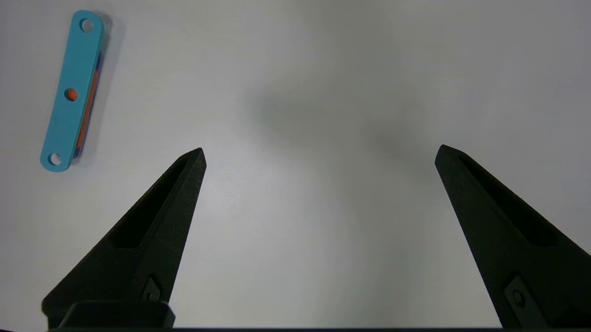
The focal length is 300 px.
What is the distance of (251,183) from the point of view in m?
0.250

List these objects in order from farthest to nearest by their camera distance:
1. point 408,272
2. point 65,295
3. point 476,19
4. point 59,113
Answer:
1. point 408,272
2. point 476,19
3. point 59,113
4. point 65,295

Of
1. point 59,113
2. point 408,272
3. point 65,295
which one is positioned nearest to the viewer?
point 65,295

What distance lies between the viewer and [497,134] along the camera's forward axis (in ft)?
0.857

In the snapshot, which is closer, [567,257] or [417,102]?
[567,257]

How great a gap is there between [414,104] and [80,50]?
25.6 cm

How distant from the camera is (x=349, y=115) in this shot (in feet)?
0.811

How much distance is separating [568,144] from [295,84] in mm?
251

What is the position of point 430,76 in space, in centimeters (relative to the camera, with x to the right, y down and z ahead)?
(10.9, -7.7, 24.8)

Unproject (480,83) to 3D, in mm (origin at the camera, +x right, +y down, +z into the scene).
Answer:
(154, -73, 252)

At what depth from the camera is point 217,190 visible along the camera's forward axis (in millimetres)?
249

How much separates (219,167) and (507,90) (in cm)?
25.2

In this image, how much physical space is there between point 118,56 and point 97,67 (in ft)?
0.058

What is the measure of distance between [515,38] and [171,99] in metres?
0.285

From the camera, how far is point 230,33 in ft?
0.751

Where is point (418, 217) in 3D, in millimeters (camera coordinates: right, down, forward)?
(107, 43, 267)

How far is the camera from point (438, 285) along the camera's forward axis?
28.1 centimetres

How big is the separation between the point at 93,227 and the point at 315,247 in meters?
0.186

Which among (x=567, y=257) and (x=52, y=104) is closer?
(x=567, y=257)

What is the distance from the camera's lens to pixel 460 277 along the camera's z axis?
0.923ft

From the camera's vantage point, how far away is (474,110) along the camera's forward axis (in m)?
0.256

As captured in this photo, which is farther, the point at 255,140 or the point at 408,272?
the point at 408,272

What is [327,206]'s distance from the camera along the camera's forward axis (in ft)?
0.847
